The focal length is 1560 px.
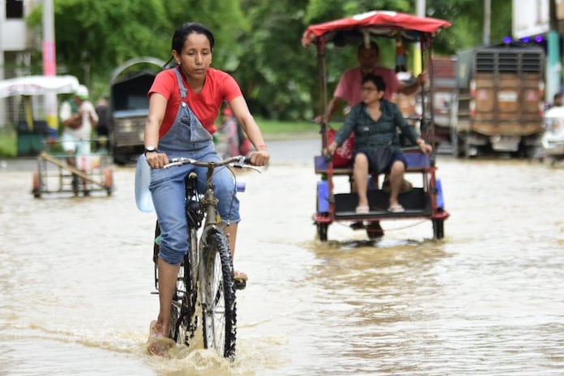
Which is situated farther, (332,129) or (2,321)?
(332,129)

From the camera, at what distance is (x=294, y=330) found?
8818mm

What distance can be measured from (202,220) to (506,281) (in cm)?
384

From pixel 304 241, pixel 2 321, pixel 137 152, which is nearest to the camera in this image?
pixel 2 321

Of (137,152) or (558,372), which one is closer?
(558,372)

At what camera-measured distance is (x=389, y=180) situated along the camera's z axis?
14.1m

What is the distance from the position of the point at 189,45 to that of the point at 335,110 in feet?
23.4

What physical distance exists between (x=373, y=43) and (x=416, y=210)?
62.4 inches

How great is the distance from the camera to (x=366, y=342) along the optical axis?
8.27m

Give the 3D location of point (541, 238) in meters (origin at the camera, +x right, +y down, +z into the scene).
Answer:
(2.39, 0.46, 14.28)

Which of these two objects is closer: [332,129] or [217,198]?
[217,198]

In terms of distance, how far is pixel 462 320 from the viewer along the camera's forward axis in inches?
356

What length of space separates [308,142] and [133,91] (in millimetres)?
11701

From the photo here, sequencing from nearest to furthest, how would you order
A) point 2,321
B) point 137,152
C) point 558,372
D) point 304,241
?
point 558,372, point 2,321, point 304,241, point 137,152

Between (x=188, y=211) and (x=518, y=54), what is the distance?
89.8ft

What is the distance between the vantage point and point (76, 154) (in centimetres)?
2294

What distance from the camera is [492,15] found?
72231 mm

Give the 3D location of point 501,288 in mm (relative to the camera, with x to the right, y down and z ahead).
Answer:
(1487, 680, 10507)

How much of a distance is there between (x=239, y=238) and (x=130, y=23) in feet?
98.5

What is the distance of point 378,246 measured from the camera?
14.0 meters

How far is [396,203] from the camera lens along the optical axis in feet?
46.3

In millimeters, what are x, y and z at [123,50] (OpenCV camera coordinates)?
(-4499, -3888, 44154)

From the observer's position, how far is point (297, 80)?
64382 millimetres
